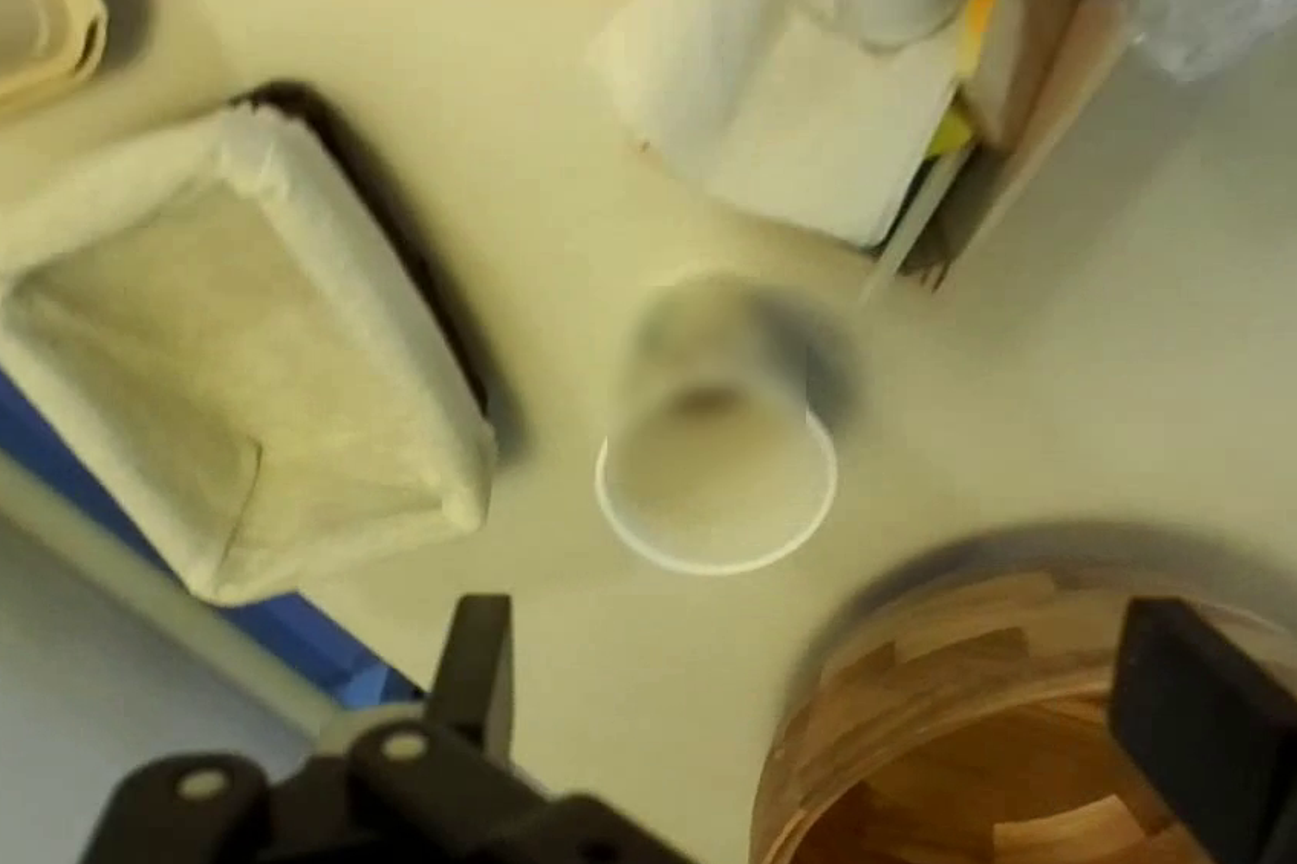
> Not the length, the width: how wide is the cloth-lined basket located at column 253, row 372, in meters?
It's about 0.148m across.
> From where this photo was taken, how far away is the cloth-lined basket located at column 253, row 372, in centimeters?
It's 50.7cm away.
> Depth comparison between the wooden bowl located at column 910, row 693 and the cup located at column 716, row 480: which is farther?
That would be the cup.
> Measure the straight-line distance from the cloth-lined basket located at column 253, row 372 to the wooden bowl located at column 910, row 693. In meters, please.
Approximately 0.318m.
